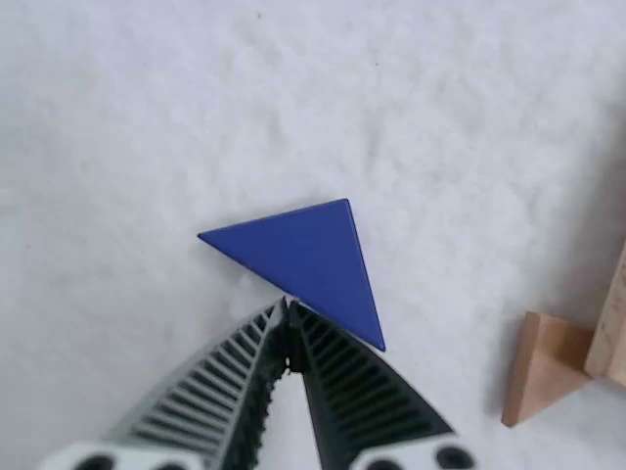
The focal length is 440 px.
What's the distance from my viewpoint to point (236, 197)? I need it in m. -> I'd say 0.143 metres.
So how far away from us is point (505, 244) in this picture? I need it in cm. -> 13.9 centimetres or so.
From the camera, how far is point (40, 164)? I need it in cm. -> 14.6 centimetres.
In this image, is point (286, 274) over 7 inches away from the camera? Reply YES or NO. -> NO.
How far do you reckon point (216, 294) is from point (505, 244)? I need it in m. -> My estimate is 0.092 metres.
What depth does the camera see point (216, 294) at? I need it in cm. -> 13.8 centimetres, roughly.
